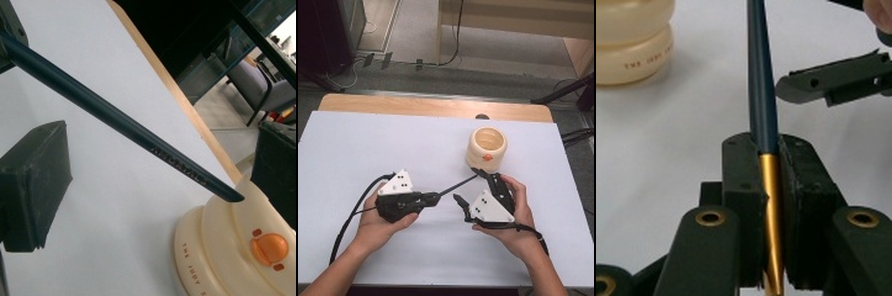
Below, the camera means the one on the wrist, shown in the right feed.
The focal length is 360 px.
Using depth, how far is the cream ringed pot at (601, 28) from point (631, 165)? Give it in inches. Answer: Approximately 3.6 inches
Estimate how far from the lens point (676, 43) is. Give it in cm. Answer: Approximately 32.4 centimetres
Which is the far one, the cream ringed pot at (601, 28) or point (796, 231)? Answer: The cream ringed pot at (601, 28)
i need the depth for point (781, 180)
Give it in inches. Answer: Approximately 3.8 inches
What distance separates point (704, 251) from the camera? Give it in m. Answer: Approximately 0.065 metres
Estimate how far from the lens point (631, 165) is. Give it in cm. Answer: Approximately 21.5 centimetres
